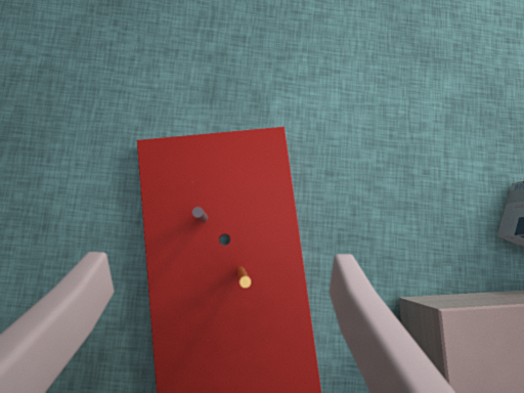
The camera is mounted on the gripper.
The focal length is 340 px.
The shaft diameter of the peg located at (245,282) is 0.4 centimetres.
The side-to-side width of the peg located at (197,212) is 0.5 centimetres.
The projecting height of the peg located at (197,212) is 3.4 centimetres.
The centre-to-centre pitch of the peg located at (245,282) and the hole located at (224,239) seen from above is 2.0 centimetres.
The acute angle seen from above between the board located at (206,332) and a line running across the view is 83°.
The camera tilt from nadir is 10°.
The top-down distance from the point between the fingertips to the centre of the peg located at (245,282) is 1.0 centimetres.
